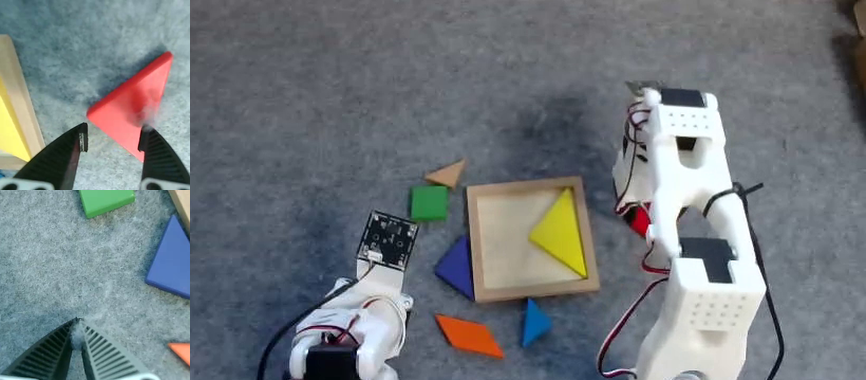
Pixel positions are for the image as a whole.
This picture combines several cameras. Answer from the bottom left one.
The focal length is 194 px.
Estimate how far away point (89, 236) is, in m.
0.139
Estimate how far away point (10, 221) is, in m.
0.152
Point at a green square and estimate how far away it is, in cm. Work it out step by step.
Position in the image: (105, 201)
Opposite edges: (82, 204), (127, 204)
Apparent size = 127 - 82 = 45 px
Actual size ≈ 3.1 cm
Distance from the camera = focal length × actual size / apparent size = 194 × 3.1 / 45 = 13.4 cm
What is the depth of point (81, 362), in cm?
13.2
